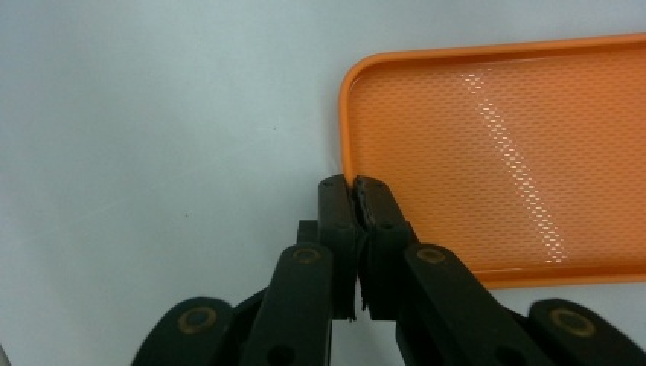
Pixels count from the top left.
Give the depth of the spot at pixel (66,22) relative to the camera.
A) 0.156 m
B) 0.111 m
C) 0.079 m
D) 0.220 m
B)
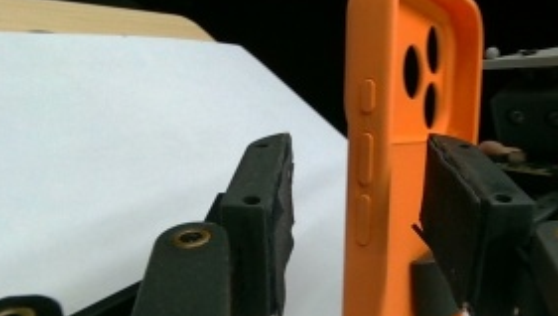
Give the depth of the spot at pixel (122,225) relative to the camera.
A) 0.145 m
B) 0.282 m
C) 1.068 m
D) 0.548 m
B)
